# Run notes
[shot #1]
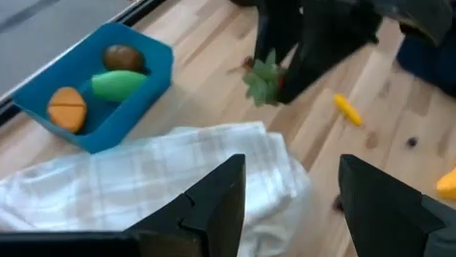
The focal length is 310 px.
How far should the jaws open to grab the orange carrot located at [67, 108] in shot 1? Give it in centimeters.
To fit around the orange carrot located at [67, 108] in shot 1, the fingers should spread 4.9 centimetres.
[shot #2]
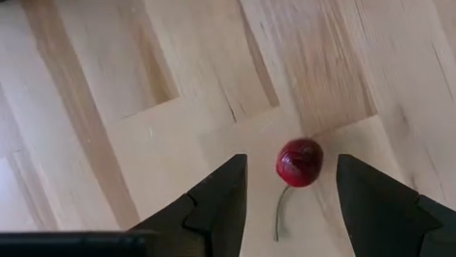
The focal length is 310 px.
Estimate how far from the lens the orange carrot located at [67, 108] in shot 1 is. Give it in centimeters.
The z-distance from the camera to the orange carrot located at [67, 108] in shot 1 is 42.3 centimetres.
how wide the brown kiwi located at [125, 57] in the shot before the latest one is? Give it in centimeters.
The true width of the brown kiwi located at [125, 57] in the shot before the latest one is 3.8 centimetres.
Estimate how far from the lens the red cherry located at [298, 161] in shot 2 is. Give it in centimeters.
From the look of it, the red cherry located at [298, 161] in shot 2 is 13.9 centimetres from the camera.
